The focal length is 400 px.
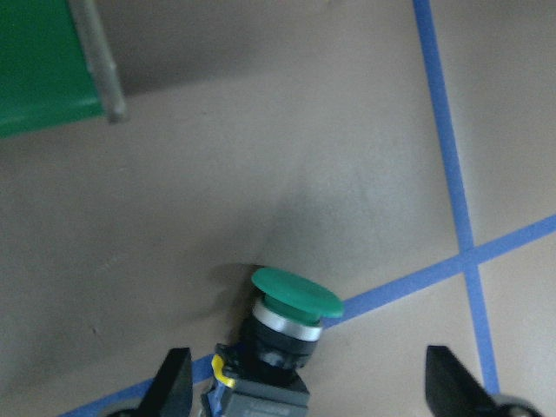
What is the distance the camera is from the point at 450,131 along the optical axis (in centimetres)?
20.8

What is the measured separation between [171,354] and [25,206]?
0.076 meters

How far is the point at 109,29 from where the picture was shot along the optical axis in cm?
15.0

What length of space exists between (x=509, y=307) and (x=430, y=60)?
0.479 ft

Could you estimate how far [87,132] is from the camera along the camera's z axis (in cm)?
15.1

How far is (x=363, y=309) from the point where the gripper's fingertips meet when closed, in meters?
0.048

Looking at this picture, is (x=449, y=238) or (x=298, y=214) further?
(x=449, y=238)

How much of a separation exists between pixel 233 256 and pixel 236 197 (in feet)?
0.085

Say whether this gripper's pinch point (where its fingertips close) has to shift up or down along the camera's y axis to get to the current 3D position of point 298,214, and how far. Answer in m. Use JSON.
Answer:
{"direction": "up", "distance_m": 0.056}

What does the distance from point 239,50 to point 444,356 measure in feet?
0.464

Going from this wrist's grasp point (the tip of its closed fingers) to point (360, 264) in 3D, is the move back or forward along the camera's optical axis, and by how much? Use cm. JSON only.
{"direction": "forward", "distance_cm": 3.6}

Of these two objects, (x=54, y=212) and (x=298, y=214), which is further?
(x=298, y=214)

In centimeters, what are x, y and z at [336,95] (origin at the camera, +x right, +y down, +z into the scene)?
(2.5, -5.2, 18.5)

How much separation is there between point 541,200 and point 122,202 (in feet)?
0.739

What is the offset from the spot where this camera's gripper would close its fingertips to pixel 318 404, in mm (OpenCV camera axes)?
(6, 37, 34)

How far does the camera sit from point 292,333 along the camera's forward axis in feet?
0.498

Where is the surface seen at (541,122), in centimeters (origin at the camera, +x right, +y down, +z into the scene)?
(14.7, -4.8, 22.7)

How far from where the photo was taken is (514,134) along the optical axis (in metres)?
0.221

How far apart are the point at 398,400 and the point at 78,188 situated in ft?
0.605

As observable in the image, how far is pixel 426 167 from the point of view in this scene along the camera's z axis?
0.205 meters

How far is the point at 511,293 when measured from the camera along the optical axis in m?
0.230

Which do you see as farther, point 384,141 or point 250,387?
point 384,141

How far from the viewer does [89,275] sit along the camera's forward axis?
6.16 inches

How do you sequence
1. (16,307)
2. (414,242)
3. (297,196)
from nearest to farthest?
(16,307)
(297,196)
(414,242)

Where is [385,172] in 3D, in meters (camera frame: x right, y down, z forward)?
(0.051, -0.017, 0.197)

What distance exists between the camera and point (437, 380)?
137mm

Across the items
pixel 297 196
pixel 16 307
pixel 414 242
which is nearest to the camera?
pixel 16 307
